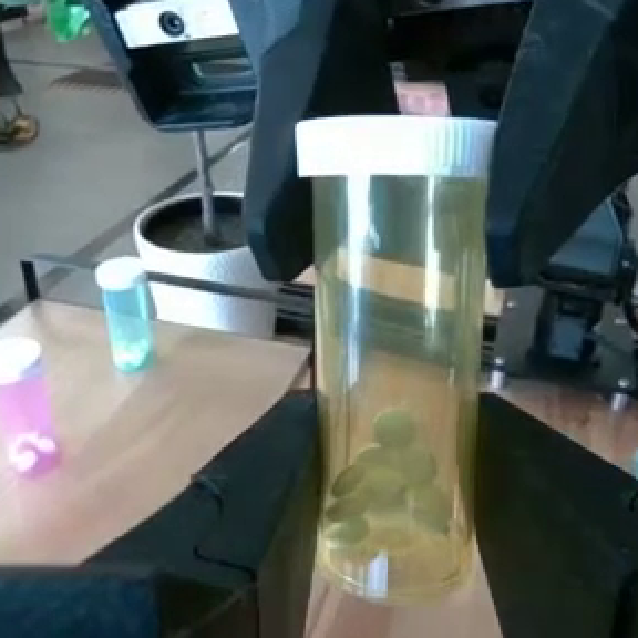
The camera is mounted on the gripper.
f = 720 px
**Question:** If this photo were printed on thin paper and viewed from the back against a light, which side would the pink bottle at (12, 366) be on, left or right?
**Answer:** Right.

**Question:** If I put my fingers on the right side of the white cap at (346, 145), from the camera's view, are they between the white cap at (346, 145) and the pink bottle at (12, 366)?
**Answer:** No.

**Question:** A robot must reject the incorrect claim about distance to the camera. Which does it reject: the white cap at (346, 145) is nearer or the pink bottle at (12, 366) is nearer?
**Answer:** The pink bottle is nearer.

